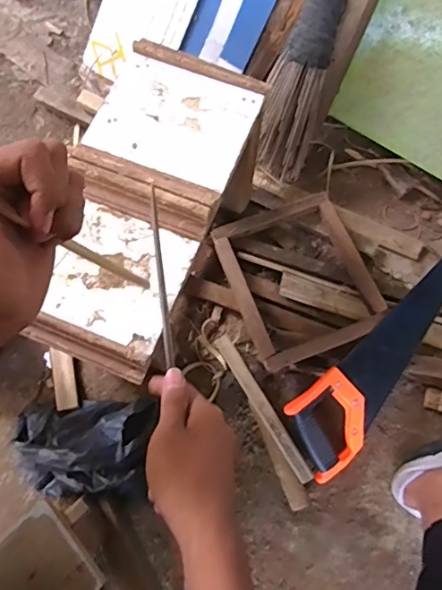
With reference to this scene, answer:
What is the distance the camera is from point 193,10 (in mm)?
814

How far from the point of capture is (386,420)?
79.1 centimetres

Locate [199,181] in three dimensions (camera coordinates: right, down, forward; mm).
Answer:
(-24, -129, 555)

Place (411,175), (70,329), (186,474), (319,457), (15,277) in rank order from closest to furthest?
1. (15,277)
2. (186,474)
3. (70,329)
4. (319,457)
5. (411,175)

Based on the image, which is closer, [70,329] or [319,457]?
[70,329]

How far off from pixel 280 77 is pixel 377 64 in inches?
6.20

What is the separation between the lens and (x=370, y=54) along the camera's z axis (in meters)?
0.76

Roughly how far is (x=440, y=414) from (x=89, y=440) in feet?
1.72

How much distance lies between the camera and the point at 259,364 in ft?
2.57

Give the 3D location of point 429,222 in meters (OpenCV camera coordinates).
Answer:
(0.360, -0.126, 0.863)

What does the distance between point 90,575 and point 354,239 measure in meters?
0.60

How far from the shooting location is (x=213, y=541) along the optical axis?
350 millimetres

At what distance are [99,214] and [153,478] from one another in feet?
0.96

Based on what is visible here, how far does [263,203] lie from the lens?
0.85 meters

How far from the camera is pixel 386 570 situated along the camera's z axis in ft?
2.40

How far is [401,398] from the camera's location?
80.4 centimetres

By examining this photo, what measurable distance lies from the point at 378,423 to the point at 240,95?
0.53m

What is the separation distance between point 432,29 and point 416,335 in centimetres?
45.0

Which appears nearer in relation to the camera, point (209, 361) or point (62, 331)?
point (62, 331)

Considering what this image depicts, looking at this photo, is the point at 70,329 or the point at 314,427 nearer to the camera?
the point at 70,329

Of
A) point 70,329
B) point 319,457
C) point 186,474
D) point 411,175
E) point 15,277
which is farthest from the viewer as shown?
point 411,175

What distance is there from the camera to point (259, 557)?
29.30 inches

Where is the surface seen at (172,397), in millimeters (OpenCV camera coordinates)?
(-41, 85, 420)
